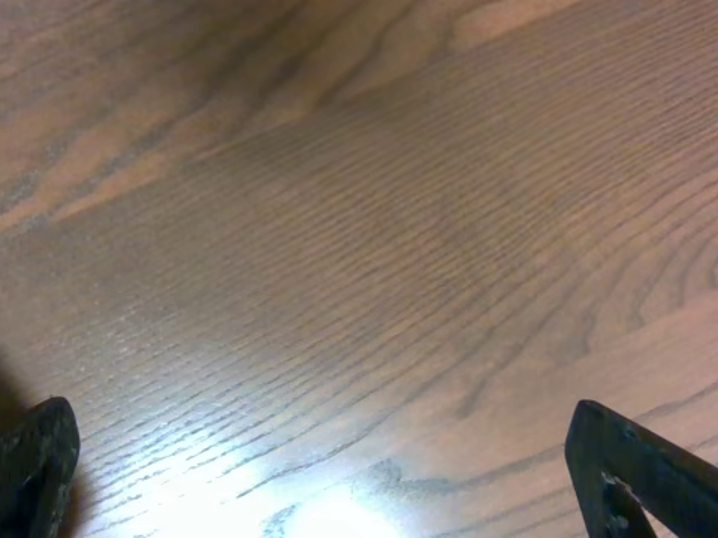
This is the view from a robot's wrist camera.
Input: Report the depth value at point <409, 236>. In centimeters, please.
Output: around 25.7 centimetres
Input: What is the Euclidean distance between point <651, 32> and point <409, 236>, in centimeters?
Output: around 18.0 centimetres
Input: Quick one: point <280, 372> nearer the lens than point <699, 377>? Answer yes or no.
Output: yes
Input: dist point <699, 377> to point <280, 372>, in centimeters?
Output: around 24.0 centimetres
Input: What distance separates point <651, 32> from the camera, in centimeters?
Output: around 28.2 centimetres
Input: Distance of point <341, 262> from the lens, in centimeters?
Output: around 25.1 centimetres
